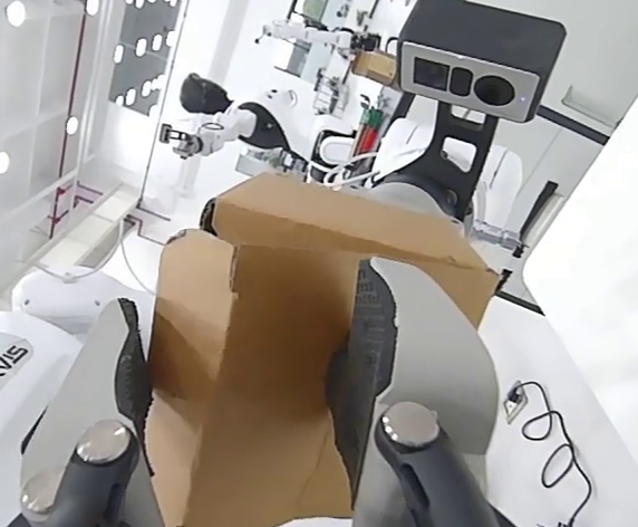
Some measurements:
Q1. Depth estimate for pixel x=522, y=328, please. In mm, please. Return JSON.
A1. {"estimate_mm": 2111}

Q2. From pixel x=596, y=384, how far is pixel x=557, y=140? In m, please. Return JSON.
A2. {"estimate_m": 0.630}

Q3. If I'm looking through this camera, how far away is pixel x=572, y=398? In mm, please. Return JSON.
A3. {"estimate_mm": 1664}

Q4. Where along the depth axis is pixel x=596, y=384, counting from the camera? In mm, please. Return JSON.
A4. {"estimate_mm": 557}

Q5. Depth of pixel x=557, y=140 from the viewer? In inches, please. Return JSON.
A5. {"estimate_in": 41.3}

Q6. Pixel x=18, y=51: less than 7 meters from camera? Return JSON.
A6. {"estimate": true}

